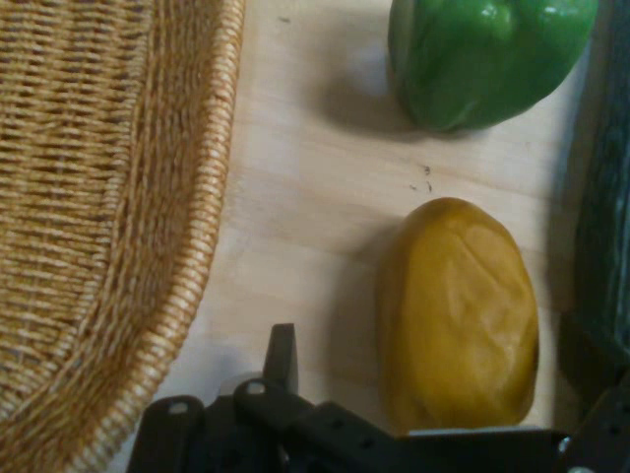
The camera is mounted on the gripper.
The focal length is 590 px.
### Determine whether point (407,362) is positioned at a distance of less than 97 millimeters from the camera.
No

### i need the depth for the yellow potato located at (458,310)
207 millimeters

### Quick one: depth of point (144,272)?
234 millimeters

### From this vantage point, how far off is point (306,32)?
295 millimeters

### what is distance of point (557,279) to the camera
272 millimeters

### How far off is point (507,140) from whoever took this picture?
290 millimeters

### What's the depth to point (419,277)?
213 millimeters

